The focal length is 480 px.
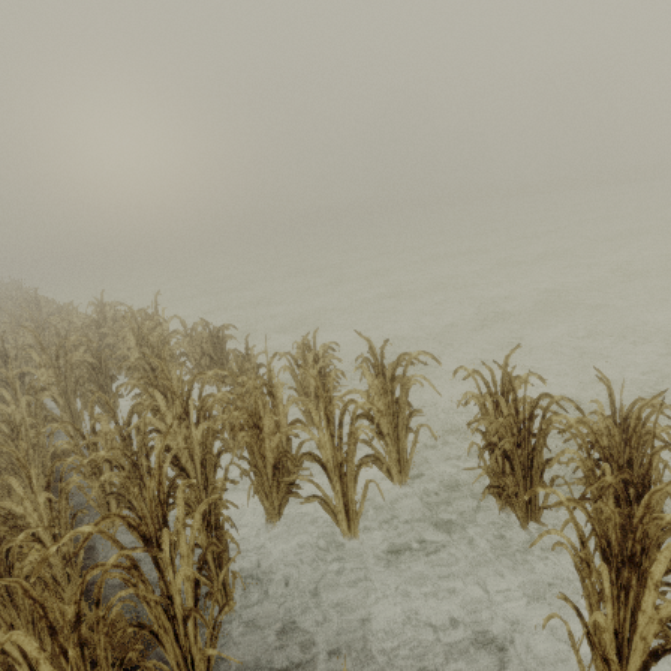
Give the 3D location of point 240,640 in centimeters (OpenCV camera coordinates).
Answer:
(-77, 251, 395)

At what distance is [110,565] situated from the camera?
9.07ft

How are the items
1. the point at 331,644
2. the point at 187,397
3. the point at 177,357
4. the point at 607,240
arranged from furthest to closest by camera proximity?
1. the point at 607,240
2. the point at 177,357
3. the point at 187,397
4. the point at 331,644

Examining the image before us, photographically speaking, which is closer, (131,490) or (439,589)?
(439,589)

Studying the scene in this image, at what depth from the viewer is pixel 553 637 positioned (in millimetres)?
3429

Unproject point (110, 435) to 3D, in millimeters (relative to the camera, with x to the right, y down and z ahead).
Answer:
(-2483, 1118, 5570)

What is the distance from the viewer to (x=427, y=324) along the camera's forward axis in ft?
40.4

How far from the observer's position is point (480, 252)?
22.5 m

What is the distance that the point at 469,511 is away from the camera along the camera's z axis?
5021mm

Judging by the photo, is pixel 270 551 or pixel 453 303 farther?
pixel 453 303

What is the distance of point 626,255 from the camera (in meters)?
16.4

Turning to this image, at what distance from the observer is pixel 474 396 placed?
4935mm

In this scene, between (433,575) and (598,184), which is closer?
(433,575)

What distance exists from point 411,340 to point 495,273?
763 cm

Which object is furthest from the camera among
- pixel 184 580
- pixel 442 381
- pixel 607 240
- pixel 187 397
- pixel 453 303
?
pixel 607 240

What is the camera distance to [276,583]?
14.8 ft

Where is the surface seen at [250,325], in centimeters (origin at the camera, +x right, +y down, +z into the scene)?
(-264, -29, 1565)

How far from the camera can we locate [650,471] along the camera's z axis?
271 centimetres

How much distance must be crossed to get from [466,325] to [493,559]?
7860 mm

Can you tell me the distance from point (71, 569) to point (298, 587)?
198 centimetres
